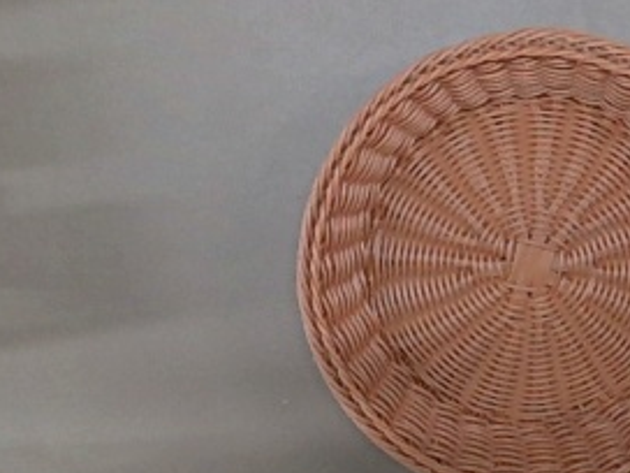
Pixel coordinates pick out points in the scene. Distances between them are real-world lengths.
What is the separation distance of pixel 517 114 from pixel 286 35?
162mm

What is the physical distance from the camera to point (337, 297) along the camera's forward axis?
0.577m

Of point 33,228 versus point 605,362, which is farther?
point 33,228

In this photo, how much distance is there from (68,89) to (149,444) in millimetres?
248

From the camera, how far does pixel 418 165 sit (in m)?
0.584

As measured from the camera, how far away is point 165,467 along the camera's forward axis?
0.649 metres

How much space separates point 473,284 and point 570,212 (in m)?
0.079

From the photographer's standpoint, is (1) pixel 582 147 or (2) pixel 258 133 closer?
(1) pixel 582 147

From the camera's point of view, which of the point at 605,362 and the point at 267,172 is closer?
the point at 605,362

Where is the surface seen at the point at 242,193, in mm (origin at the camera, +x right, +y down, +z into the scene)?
(-47, -29, 623)

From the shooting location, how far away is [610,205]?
56.5 centimetres

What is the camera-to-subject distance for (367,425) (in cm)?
56.6

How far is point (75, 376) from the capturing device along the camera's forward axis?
65.5 centimetres

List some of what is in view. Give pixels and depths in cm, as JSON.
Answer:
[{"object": "basket", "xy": [536, 267], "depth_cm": 57.6}]

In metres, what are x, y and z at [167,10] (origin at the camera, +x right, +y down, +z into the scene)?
(-0.095, -0.150, 0.622)

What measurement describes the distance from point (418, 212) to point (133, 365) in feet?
0.740

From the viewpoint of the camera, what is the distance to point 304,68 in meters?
0.608

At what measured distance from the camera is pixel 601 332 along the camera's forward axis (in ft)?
1.880
